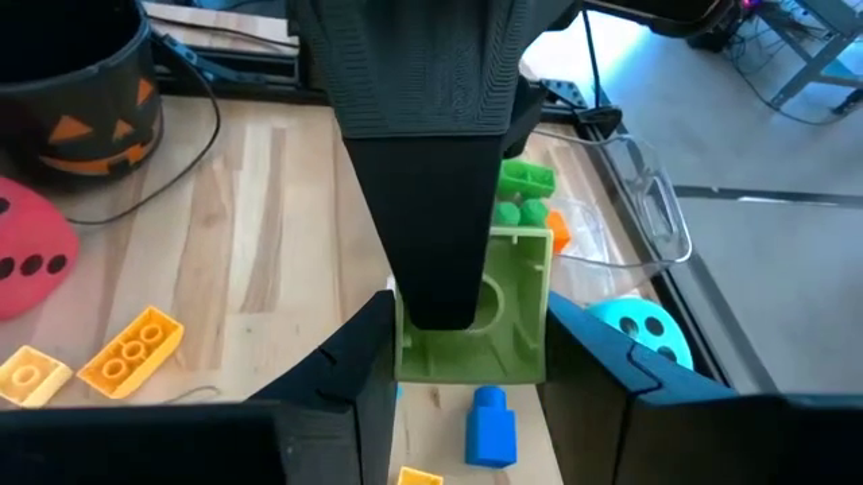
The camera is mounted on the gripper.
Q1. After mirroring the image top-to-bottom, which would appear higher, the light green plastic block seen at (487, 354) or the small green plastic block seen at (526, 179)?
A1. the light green plastic block

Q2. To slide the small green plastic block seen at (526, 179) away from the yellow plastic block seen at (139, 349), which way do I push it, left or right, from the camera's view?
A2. right

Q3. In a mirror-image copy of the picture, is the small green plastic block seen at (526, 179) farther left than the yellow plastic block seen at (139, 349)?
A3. yes

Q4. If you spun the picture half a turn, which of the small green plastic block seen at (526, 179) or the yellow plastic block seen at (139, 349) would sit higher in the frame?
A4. the yellow plastic block

